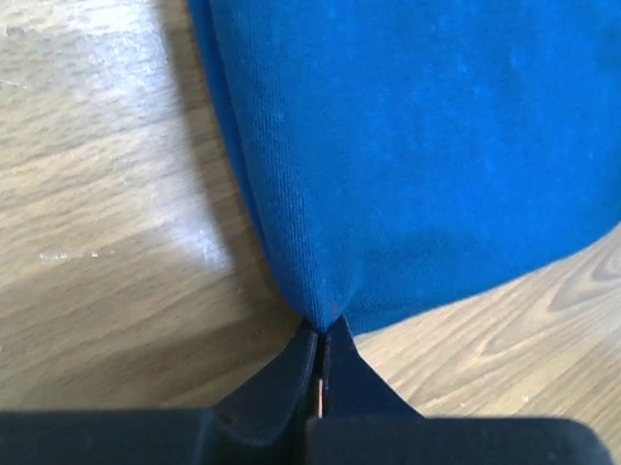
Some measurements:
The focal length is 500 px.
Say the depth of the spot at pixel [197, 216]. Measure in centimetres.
13.0 centimetres.
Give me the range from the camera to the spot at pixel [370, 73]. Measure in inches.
5.6 inches.
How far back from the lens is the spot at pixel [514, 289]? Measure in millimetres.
205 millimetres.
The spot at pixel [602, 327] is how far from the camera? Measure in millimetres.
251 millimetres.
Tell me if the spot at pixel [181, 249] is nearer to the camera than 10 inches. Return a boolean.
True
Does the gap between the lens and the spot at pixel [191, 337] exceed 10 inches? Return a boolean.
False
